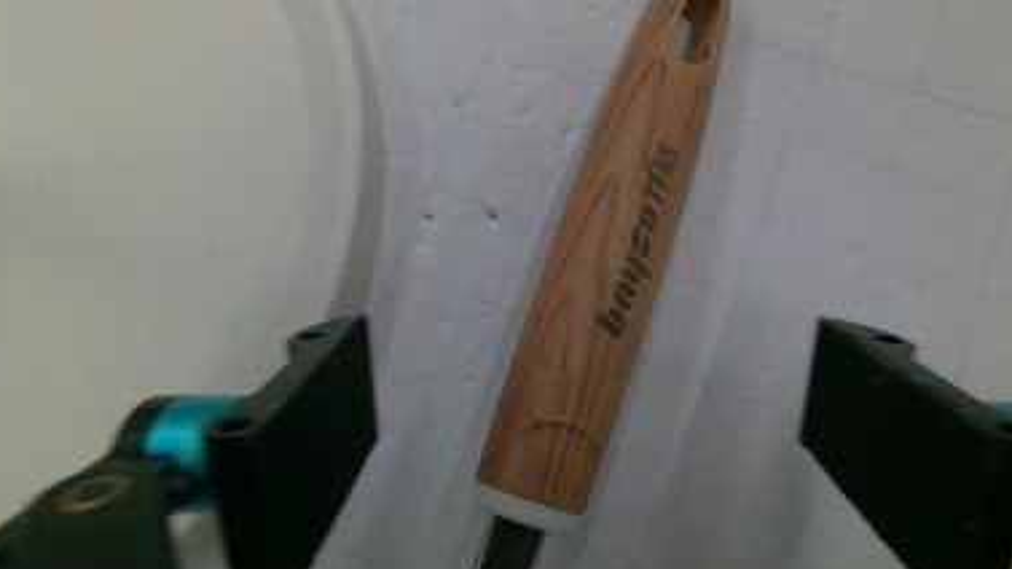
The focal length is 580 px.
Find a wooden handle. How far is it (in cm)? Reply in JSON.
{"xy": [575, 355], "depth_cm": 10.1}
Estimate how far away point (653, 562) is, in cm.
11.7
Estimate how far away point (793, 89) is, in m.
0.133
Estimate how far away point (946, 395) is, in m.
0.068
